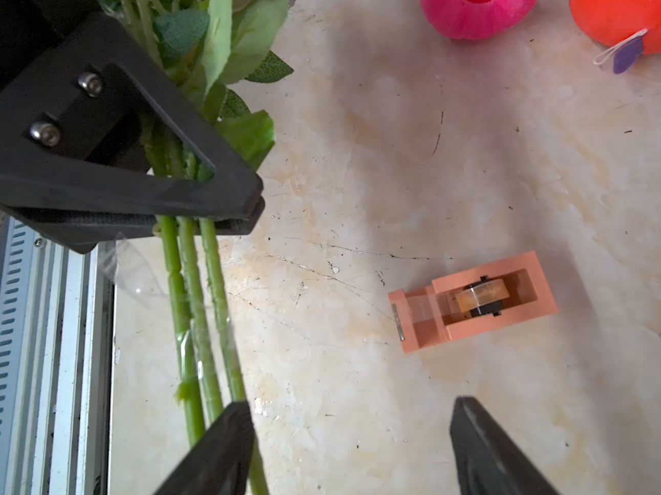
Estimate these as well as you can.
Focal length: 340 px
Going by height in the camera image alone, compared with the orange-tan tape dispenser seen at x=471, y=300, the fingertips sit lower.
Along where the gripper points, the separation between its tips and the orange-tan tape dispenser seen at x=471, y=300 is 14.8 centimeters.
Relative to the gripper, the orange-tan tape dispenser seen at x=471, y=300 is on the right.
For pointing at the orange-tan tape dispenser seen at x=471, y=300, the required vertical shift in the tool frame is down.
